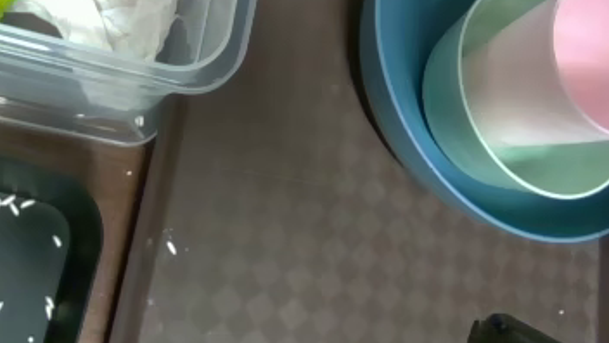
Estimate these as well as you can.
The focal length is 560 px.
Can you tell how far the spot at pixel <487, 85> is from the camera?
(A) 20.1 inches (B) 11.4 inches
B
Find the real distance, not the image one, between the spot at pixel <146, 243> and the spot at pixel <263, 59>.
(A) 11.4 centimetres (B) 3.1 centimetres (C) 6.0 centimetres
A
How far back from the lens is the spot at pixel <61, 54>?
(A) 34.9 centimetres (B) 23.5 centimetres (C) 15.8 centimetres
C
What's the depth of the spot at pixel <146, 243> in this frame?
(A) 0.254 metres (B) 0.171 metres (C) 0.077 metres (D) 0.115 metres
A
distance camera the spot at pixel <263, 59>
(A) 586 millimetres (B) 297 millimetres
B
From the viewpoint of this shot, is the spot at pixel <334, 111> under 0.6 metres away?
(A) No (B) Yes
B
